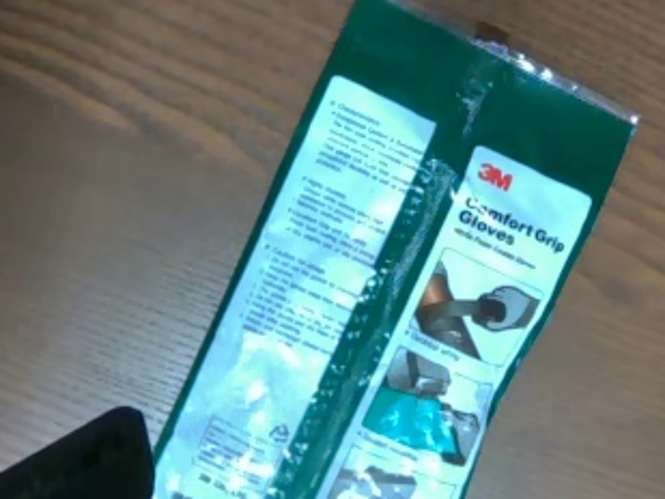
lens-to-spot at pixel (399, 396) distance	30.9 centimetres
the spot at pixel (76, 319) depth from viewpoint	33.5 centimetres
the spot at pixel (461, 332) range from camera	30.3 centimetres
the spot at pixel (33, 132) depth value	32.7 centimetres
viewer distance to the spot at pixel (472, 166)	30.0 centimetres
